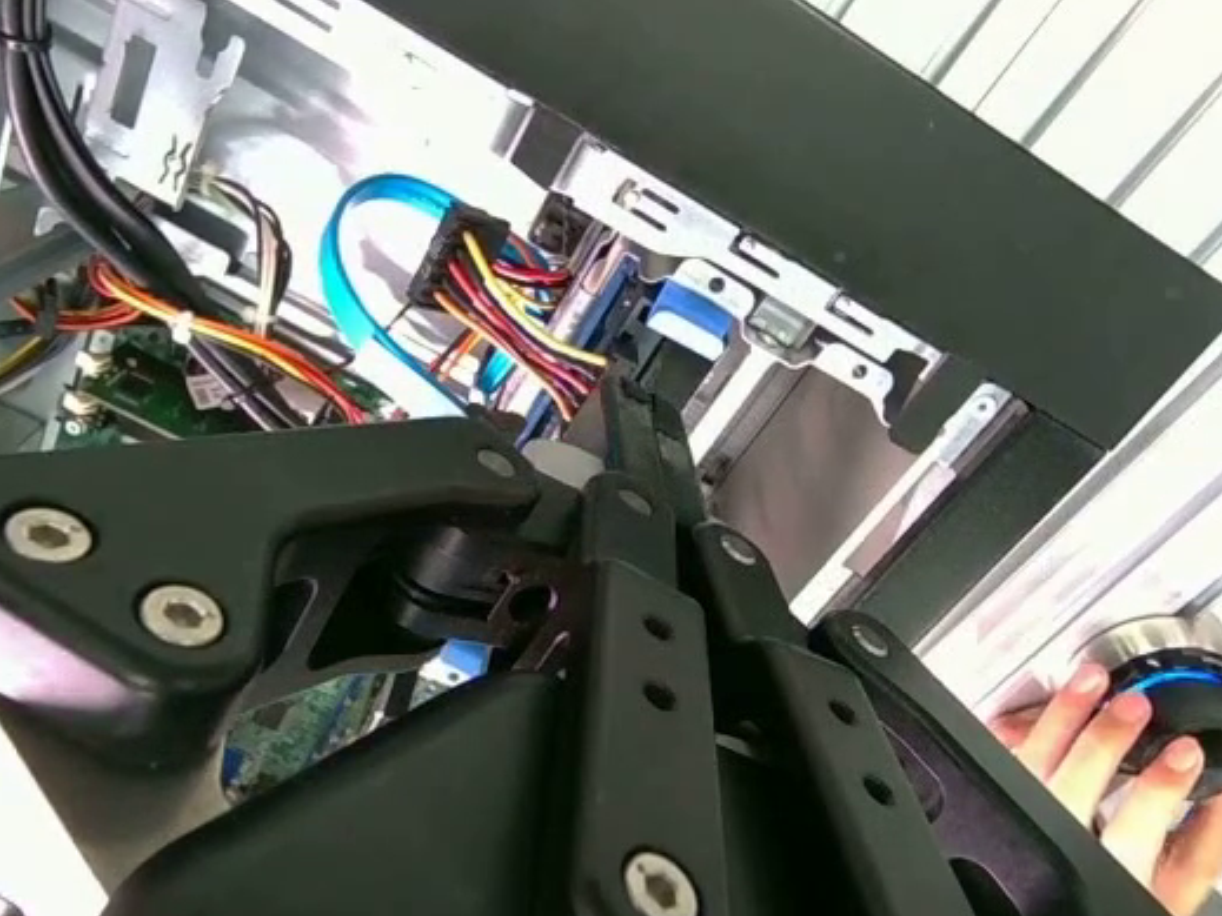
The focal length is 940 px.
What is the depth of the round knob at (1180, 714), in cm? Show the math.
Physical span ≈ 7.6 cm
Endpoints: (1142, 618), (1213, 795)
Apparent span = √((1213 − 1142)² + (795 − 618)²) = 191 px
Distance from the camera = focal length × physical span / apparent span = 940 × 7.6 / 191 = 37.4 cm
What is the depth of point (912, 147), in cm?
15.9
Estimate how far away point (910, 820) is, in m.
0.08
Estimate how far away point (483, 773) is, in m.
0.08
